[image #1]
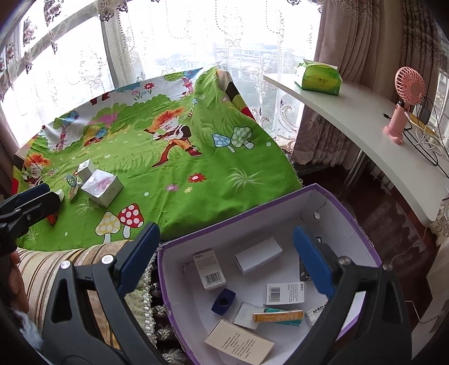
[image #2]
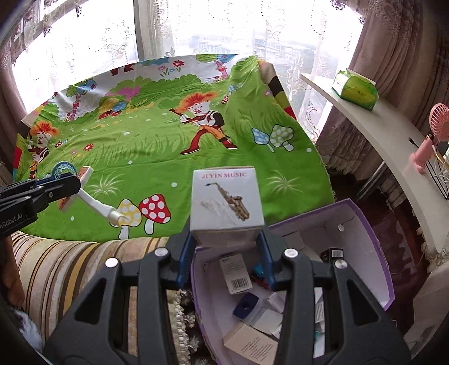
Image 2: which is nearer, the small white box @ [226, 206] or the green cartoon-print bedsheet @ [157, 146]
The small white box.

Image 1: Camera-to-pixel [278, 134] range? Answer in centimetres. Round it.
~100 centimetres.

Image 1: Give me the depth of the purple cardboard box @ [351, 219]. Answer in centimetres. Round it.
~24 centimetres.

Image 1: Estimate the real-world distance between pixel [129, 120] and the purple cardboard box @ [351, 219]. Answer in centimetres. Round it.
~70 centimetres.

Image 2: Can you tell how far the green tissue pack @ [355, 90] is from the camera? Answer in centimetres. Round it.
~35 centimetres.

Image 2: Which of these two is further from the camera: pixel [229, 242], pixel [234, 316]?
Pixel [234, 316].

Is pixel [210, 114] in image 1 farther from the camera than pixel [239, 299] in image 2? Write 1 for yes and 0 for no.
1

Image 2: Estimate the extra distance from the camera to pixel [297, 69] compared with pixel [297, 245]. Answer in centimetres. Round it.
~30 centimetres.

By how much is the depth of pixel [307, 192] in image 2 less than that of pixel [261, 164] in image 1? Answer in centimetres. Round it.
5 centimetres.

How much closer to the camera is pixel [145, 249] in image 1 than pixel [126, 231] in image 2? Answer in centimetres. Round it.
14 centimetres.

